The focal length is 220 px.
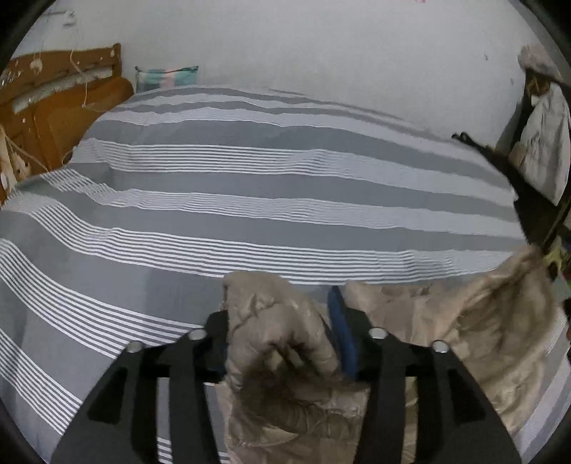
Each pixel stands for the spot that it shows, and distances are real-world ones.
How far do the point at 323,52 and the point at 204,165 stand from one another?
0.969 metres

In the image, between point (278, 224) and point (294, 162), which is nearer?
point (278, 224)

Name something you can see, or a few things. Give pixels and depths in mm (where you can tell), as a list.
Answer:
- beige jacket (282, 343)
- small pastel pillow (168, 77): 876 mm

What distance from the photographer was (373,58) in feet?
2.935

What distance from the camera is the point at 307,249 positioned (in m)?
0.435

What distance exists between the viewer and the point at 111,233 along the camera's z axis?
380mm

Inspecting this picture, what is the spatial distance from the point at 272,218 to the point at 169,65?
1210 millimetres

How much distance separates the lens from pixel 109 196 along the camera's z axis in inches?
18.93

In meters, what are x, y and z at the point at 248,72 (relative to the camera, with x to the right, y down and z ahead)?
(-0.204, -0.895, 0.966)

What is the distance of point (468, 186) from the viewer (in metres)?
0.675

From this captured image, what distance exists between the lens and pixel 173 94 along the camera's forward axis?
2.464ft

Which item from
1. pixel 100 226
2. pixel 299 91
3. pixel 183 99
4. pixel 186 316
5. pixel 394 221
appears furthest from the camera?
pixel 299 91

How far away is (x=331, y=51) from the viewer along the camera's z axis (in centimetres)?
89.2

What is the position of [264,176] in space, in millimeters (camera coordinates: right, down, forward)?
(-59, -165, 607)

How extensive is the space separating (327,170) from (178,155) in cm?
46.1

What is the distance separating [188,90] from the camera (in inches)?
30.50

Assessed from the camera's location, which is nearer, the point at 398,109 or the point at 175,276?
the point at 175,276

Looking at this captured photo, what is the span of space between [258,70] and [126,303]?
123.0 centimetres
